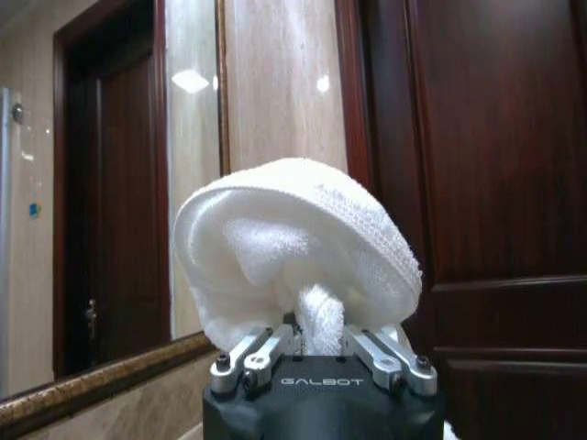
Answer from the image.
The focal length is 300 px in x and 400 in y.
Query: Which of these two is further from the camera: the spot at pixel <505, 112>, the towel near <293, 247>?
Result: the spot at pixel <505, 112>
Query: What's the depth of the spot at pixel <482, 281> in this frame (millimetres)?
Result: 834 millimetres
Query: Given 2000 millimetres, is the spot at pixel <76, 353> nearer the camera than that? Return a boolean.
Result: true
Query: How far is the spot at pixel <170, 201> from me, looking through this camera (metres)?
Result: 1.222 metres
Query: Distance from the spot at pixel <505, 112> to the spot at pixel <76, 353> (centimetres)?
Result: 196.3 centimetres
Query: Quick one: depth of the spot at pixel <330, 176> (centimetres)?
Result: 17.3 centimetres
